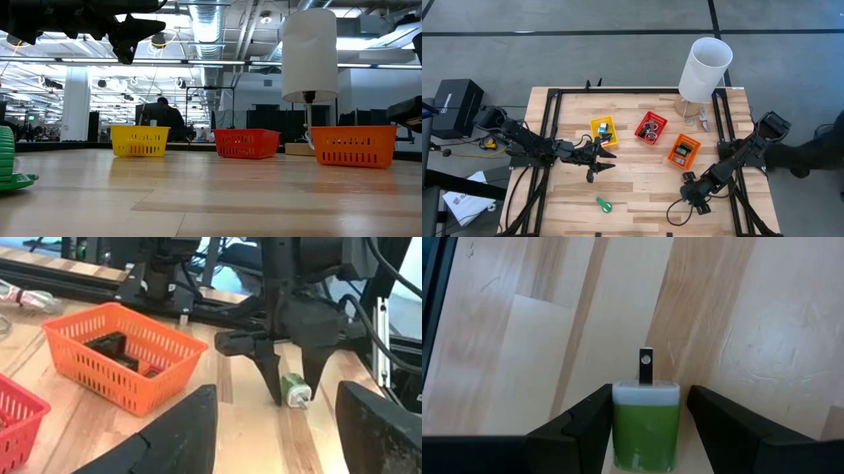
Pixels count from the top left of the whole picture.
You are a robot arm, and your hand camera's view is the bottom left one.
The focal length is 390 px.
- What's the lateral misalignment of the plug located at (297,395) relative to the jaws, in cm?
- Right: 5.1 centimeters
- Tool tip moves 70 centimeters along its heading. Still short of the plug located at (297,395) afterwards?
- No
